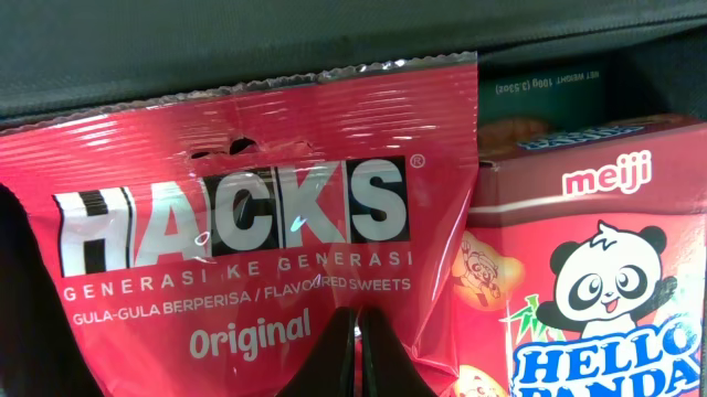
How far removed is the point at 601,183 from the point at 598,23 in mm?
41

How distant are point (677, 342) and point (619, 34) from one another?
0.285 ft

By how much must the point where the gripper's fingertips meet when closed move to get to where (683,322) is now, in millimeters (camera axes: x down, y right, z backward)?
(1, 92, -3)

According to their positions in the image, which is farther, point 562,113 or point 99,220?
point 562,113

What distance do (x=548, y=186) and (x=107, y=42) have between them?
0.340ft

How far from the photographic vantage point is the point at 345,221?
8.3 cm

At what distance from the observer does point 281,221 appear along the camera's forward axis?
0.270 feet

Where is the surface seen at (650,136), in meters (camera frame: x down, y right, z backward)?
(-0.016, 0.073, -0.088)

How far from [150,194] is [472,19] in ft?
0.271

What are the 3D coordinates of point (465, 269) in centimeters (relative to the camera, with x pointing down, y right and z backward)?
(2.0, 3.0, -9.9)

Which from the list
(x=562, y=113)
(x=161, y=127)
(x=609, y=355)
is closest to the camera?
(x=161, y=127)

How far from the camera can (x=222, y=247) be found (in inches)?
3.21

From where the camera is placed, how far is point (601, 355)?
0.098 m

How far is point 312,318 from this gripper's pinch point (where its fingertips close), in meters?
0.014

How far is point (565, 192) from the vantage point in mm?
88

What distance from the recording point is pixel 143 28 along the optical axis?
0.243ft

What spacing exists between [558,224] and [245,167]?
0.252ft

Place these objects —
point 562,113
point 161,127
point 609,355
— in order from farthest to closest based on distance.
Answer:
point 562,113 > point 609,355 > point 161,127

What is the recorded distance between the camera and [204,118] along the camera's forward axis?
0.077 metres

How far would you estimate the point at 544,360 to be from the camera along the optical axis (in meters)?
0.097

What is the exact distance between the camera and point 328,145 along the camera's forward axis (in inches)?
3.17

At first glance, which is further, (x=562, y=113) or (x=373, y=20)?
(x=562, y=113)

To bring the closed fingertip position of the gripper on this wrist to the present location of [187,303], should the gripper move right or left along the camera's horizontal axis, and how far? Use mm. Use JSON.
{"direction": "left", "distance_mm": 38}

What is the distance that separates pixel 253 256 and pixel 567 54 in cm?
10.9

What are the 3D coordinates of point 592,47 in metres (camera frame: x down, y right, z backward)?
(-0.045, 0.070, -0.105)

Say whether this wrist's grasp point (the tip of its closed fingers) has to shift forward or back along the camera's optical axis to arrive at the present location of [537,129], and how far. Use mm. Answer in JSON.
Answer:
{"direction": "forward", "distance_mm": 32}

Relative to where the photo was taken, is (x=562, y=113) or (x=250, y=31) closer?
(x=250, y=31)
